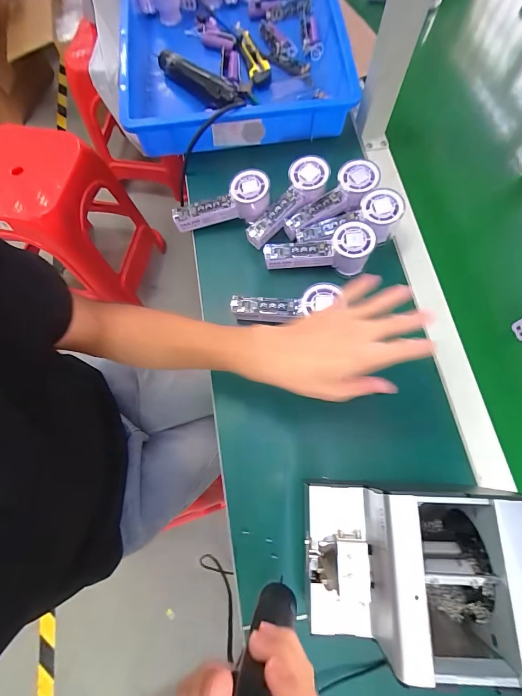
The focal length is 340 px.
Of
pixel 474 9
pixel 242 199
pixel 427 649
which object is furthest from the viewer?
pixel 474 9

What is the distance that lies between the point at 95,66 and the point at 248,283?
47.76 inches

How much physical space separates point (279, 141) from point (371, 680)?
0.740 m

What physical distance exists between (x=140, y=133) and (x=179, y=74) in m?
0.173

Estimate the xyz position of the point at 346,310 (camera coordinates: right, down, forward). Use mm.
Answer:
(83, -36, 326)

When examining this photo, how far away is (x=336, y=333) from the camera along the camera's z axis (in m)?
0.308

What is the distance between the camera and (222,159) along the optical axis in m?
0.599

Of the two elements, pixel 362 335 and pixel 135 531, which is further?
pixel 135 531

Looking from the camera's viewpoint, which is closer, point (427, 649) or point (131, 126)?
point (427, 649)

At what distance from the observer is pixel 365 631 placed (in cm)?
29.3

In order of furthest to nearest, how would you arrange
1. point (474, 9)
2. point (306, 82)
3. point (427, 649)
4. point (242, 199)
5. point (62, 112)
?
1. point (62, 112)
2. point (474, 9)
3. point (306, 82)
4. point (242, 199)
5. point (427, 649)

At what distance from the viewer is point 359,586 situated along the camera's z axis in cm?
29.1

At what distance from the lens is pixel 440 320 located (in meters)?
0.359

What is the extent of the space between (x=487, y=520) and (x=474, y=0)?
1.372m

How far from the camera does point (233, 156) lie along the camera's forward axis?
1.945 feet

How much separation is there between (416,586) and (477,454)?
0.190m

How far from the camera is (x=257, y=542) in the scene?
387 millimetres

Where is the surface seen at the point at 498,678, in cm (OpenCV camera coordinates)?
(16.6, 23.0, 23.5)

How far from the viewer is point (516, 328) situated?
1.514 feet

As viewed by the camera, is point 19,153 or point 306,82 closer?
point 306,82

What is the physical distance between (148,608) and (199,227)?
1138 mm

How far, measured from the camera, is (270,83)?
2.043ft

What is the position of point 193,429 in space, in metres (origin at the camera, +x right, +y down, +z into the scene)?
(-0.116, 0.141, 0.584)
